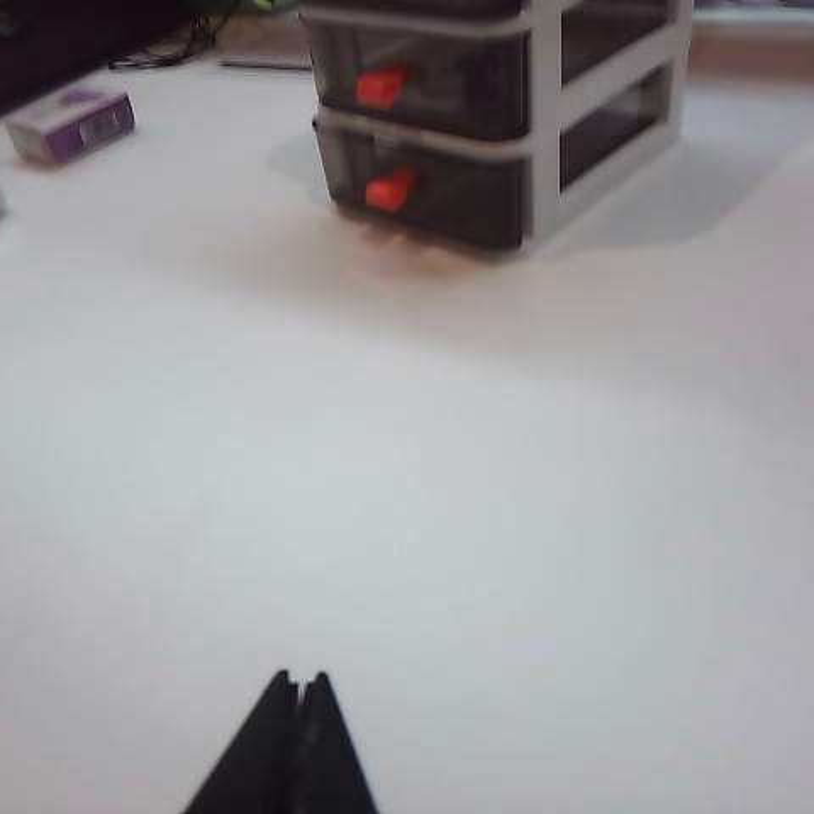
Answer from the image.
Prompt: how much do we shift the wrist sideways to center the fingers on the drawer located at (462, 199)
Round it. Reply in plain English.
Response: 4 centimeters to the right.

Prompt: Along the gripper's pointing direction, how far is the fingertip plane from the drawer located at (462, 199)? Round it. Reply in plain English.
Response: Around 30 centimeters to go.

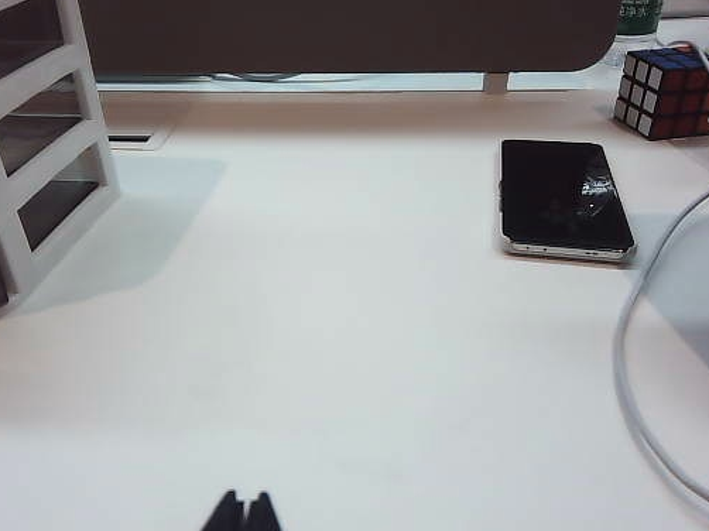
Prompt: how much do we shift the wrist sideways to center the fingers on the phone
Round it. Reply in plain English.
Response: 17 centimeters to the right.

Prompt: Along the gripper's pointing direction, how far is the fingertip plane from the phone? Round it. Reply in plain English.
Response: Around 33 centimeters to go.

